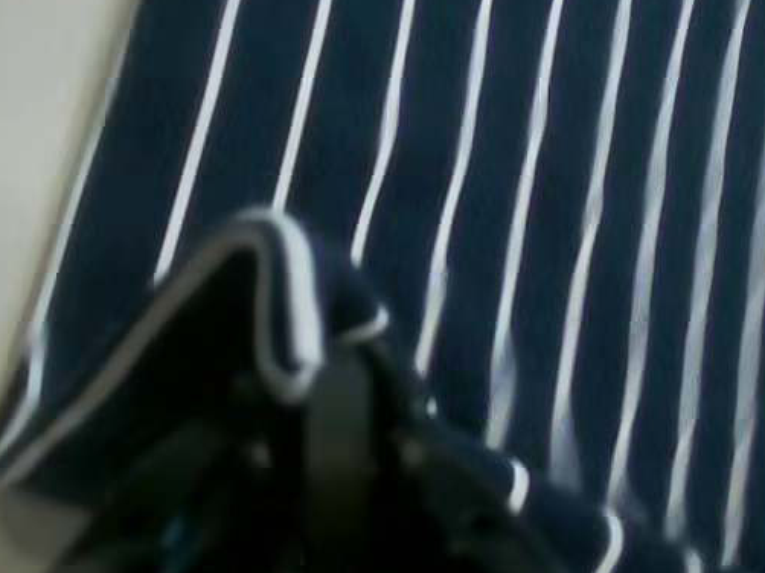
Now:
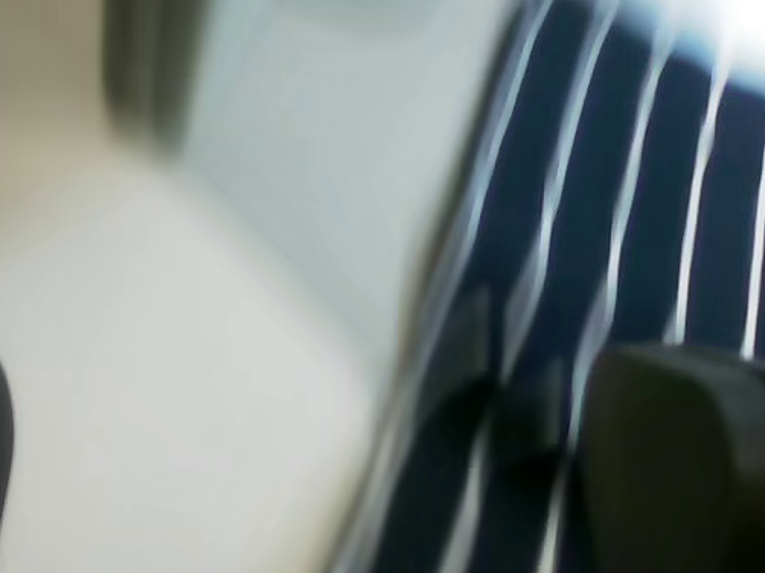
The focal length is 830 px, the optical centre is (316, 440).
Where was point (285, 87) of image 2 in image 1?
out of view
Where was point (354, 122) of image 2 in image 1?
out of view
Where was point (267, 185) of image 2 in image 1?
out of view
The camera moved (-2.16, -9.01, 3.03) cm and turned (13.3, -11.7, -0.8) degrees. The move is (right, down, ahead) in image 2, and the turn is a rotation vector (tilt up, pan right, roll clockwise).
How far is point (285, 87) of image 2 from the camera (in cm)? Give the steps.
In image 1: out of view, so can't triangulate
Depth by eye ≈ 27.4 cm
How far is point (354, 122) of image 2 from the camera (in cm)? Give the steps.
In image 1: out of view, so can't triangulate
Depth by eye ≈ 27.3 cm
